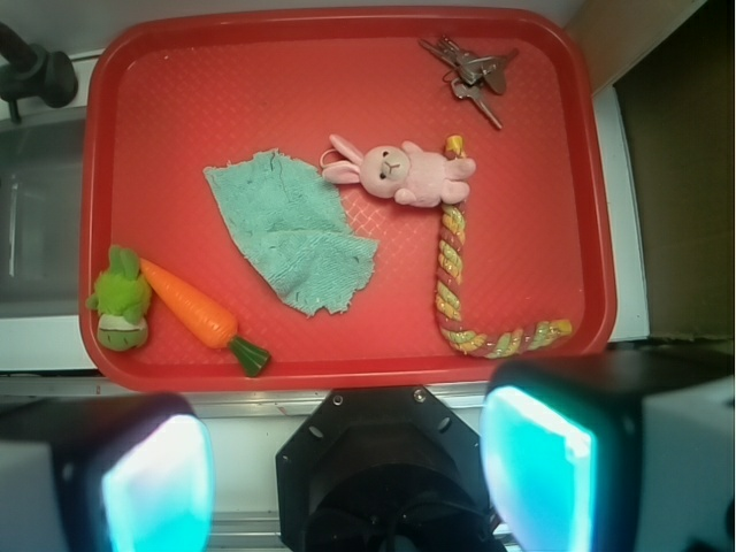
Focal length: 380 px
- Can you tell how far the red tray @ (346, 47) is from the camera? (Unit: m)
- Approximately 0.315 m
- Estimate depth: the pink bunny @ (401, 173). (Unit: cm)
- Approximately 26.7 cm
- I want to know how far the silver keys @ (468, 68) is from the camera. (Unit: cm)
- Approximately 30.5 cm
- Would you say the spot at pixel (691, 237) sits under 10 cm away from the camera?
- No
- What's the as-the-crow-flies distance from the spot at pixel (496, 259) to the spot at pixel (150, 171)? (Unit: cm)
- Approximately 28.8 cm
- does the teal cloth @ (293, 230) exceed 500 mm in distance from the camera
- No
